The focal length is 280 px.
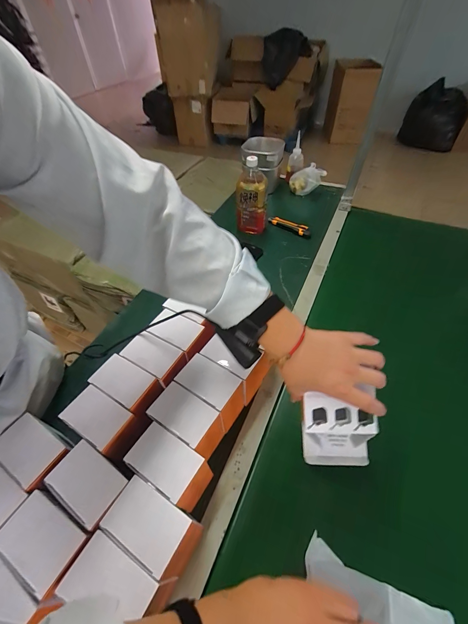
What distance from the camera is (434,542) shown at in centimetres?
43.7

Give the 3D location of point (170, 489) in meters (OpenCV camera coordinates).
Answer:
(-0.082, 0.230, 0.360)

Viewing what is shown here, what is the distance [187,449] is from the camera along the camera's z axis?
0.390 meters

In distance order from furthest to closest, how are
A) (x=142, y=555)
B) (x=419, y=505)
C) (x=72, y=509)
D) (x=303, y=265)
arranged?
(x=303, y=265)
(x=419, y=505)
(x=72, y=509)
(x=142, y=555)

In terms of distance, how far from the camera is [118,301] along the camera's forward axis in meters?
0.987

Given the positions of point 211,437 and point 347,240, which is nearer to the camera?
point 211,437

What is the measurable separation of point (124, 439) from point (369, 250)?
0.926 meters

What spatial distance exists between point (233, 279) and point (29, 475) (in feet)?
1.263

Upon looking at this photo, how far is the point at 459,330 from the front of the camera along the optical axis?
33.40 inches

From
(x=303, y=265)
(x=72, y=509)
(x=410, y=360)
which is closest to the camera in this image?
(x=72, y=509)

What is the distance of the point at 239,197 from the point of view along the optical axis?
2.737ft

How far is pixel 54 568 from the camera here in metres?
0.317

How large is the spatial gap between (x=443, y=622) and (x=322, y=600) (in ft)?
0.468

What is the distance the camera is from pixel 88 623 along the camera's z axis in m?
0.212

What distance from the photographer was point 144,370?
0.474 meters

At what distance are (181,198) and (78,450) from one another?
0.372m

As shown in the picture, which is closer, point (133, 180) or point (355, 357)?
point (133, 180)

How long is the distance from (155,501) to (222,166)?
5.191 feet

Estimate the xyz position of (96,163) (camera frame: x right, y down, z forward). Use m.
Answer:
(-0.125, -0.136, 0.253)

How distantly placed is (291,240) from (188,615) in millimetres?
835

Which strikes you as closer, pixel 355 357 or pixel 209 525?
pixel 355 357

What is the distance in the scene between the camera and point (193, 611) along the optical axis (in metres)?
0.273

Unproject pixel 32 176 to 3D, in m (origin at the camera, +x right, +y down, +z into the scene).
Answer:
(-0.168, -0.113, 0.231)
